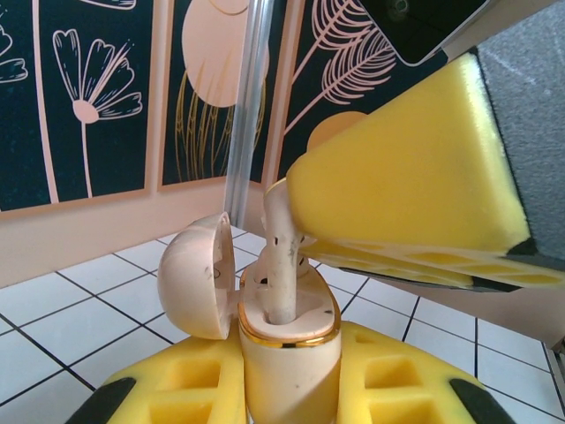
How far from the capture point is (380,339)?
0.077 m

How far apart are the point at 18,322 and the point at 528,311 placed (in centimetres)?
81.1

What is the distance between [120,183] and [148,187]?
0.065 meters

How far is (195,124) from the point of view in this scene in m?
0.726

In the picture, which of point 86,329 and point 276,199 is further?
point 86,329

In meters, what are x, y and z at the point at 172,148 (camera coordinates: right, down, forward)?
(-0.214, -0.129, 0.690)

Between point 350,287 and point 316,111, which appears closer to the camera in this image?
point 350,287

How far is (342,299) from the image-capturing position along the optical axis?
1.988 ft

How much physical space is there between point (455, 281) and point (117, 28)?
600mm

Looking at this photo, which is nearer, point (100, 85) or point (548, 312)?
point (100, 85)

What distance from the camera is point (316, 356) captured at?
0.066 metres

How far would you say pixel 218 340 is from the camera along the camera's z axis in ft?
0.246

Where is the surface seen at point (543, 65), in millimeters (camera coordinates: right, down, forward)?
(45, -25, 59)

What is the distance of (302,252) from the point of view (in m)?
0.086

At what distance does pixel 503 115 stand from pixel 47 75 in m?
0.557

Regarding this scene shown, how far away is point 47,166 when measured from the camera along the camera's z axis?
1.610ft

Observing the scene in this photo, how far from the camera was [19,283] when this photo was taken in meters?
0.497

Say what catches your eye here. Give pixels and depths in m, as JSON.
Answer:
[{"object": "upright peach-cream charging case", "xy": [284, 358], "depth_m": 0.065}]
